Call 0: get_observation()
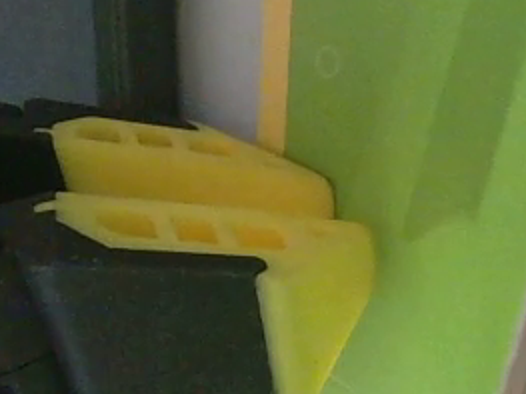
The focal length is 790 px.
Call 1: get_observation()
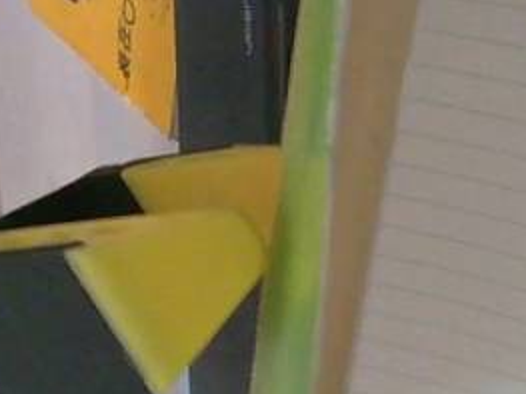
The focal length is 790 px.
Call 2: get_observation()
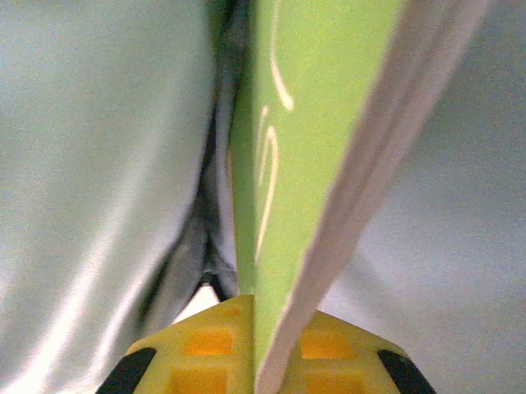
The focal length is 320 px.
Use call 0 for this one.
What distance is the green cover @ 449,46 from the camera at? 0.145 metres
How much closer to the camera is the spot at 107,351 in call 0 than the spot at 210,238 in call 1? 0.043 metres
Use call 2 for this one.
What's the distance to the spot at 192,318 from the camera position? 0.076 metres
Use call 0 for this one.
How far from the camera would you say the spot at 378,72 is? 0.161 metres
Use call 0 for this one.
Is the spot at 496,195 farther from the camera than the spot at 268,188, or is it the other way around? the spot at 268,188
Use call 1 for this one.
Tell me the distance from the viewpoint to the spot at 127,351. 0.158 metres
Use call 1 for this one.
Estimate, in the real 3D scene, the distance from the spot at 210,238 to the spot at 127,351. 0.029 metres
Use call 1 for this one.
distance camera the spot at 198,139 0.348 metres
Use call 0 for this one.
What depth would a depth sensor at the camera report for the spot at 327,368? 0.145 metres
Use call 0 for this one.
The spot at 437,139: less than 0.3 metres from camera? yes
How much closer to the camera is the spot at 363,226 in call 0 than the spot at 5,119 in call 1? 0.509 metres
